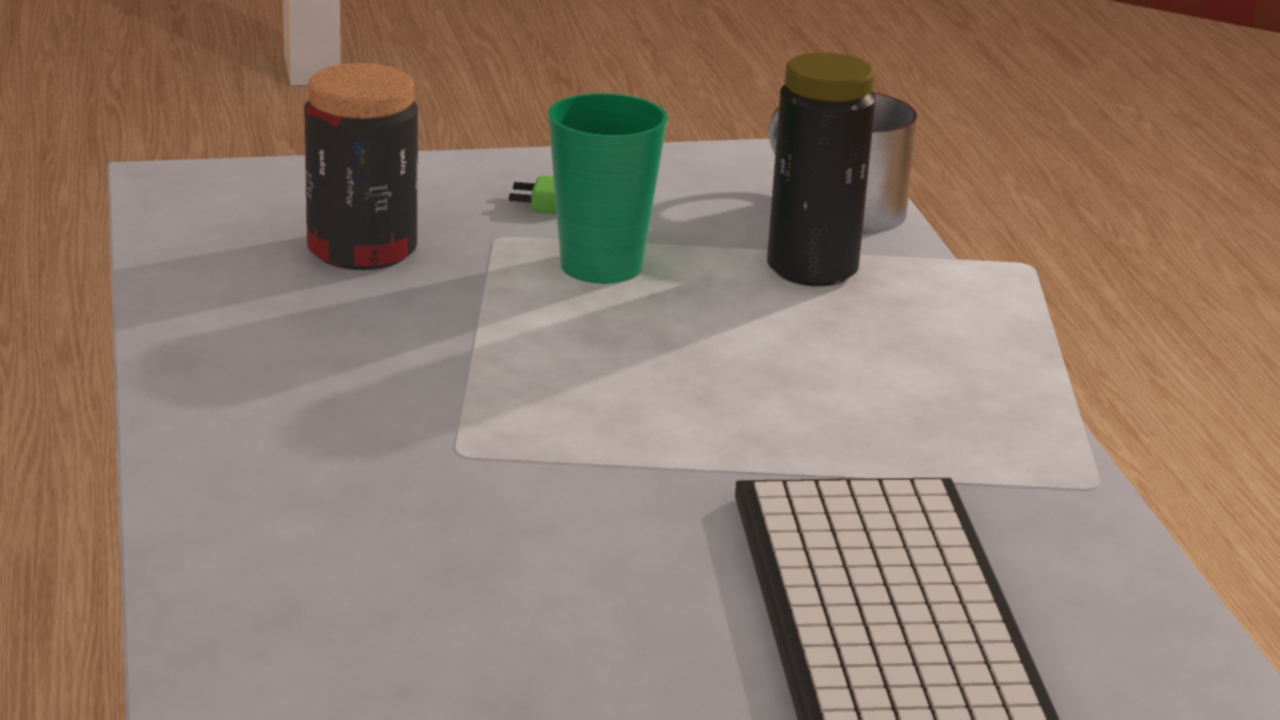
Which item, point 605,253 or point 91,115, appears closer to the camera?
point 605,253

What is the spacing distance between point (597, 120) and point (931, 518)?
44.9cm

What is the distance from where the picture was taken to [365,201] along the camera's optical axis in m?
1.620

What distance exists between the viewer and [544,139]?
12.379 ft

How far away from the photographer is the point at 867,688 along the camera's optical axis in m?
1.200

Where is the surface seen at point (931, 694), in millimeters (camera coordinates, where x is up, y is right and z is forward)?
(-169, 147, 1194)

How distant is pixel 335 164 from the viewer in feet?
5.280

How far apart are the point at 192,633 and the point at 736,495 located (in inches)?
13.05

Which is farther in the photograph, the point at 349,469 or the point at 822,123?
the point at 822,123

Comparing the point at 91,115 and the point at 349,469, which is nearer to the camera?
the point at 349,469

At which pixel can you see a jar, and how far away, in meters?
[361, 166], 1.608 meters

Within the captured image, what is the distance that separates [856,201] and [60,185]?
7.039 feet

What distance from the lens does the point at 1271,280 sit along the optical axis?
3420 mm

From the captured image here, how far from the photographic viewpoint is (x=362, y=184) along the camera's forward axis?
5.294 feet

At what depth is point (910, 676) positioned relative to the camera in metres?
1.208

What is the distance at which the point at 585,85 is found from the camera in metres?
4.000

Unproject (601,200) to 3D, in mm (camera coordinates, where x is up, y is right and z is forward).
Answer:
(109, -26, 1610)

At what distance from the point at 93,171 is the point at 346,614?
8.003ft
